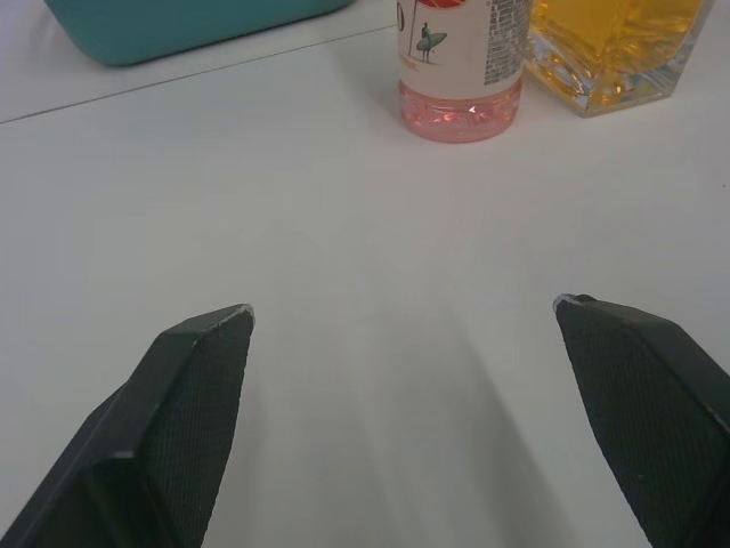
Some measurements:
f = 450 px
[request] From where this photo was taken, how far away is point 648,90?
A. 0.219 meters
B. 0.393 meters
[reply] A
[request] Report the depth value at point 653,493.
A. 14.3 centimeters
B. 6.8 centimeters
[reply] B
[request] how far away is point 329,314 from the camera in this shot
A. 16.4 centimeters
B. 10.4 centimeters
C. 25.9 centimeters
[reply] A
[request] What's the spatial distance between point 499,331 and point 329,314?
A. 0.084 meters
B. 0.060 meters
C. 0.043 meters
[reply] B
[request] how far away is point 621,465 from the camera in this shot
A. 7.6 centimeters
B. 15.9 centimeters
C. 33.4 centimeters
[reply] A
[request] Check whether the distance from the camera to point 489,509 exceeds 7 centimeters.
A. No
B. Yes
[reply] B
